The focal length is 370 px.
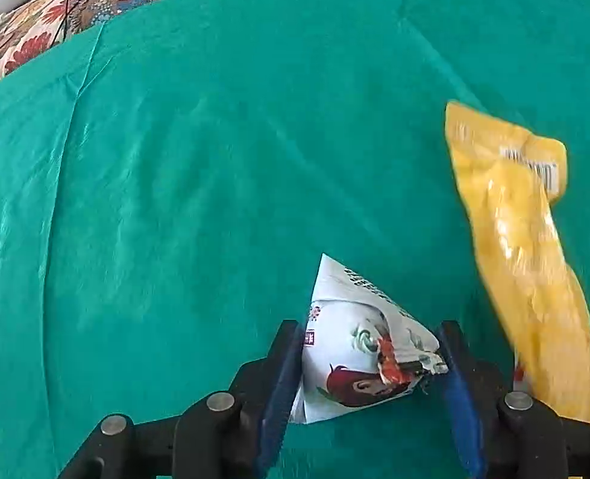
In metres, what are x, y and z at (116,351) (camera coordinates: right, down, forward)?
(-0.076, 0.045, 0.137)

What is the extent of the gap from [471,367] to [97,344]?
0.142 metres

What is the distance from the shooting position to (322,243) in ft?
0.489

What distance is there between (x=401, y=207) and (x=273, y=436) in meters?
0.109

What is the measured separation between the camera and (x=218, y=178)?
0.171 metres

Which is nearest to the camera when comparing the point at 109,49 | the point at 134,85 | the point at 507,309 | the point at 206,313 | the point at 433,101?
the point at 507,309

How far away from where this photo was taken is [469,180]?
0.453 ft

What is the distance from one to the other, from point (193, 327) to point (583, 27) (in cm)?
39.0

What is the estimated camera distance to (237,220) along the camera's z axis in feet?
0.521

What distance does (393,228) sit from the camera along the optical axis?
148mm

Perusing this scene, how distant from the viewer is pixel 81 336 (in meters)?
0.142

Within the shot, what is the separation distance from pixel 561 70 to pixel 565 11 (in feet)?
0.450

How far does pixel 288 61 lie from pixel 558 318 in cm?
19.9

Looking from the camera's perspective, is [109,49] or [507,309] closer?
[507,309]

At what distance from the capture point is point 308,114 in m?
0.185

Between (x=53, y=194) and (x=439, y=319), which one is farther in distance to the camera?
(x=53, y=194)

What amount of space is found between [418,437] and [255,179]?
127 mm

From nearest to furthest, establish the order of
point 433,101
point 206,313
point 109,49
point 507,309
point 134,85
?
point 507,309, point 206,313, point 433,101, point 134,85, point 109,49

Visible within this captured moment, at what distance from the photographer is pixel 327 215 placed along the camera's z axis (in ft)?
0.508

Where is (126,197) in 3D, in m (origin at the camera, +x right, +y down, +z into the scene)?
(-0.085, -0.021, 0.173)

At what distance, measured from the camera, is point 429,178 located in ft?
0.517

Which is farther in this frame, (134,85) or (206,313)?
(134,85)

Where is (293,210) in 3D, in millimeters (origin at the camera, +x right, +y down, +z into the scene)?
(-1, -12, 158)
